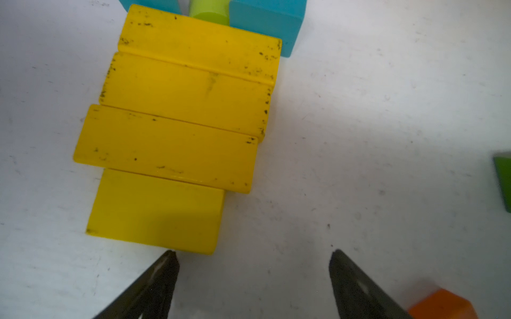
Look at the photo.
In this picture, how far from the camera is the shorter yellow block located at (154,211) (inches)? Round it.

3

